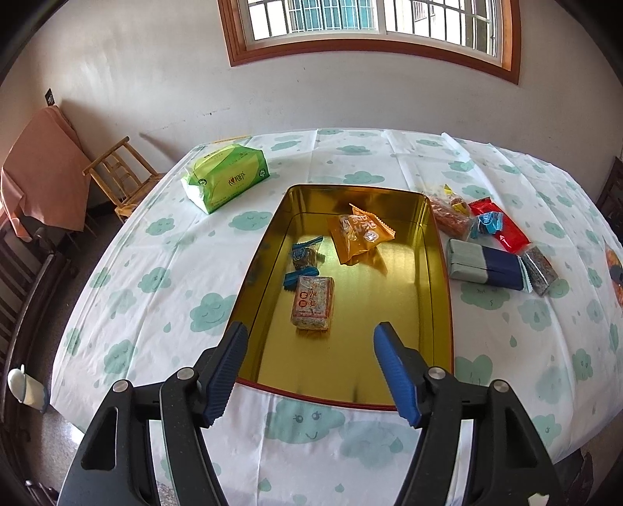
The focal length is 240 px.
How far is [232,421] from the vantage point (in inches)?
6.74

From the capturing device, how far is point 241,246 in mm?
305

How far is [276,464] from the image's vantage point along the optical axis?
0.145 m

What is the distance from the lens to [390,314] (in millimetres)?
225

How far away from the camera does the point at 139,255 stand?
1.059 ft

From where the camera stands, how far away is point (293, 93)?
38.77 inches

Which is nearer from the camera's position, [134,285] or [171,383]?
[171,383]

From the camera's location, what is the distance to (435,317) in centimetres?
20.6

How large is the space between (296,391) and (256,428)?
5.0 centimetres

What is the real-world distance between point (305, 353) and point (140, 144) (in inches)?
70.98

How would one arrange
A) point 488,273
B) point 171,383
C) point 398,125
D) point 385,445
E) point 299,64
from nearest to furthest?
point 171,383
point 385,445
point 488,273
point 299,64
point 398,125

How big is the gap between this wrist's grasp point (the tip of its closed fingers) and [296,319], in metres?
0.078

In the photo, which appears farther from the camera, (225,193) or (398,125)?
(398,125)

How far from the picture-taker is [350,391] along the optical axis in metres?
0.182

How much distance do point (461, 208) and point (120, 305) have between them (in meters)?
0.507

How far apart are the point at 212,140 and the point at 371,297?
1403mm

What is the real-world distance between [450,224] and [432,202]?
0.045m

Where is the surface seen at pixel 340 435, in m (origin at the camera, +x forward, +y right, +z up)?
(0.159, 0.024, -0.140)

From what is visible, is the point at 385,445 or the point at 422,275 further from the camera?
the point at 422,275

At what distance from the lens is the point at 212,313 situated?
0.245 metres

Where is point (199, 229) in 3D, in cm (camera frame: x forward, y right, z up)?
(34.0, -17.2, 5.4)

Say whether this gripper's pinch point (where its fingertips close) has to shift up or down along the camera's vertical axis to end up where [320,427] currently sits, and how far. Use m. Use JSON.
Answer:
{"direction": "down", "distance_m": 0.100}

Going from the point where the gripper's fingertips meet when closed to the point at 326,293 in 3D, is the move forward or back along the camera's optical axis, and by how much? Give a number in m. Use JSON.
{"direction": "forward", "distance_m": 0.088}

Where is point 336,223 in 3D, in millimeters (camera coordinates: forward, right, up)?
(298, 32, 52)

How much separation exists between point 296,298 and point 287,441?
12.9cm

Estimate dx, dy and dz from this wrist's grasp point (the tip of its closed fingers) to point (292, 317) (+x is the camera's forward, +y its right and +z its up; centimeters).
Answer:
(7.8, -1.6, -1.2)

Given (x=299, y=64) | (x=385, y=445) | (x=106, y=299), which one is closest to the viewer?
(x=385, y=445)
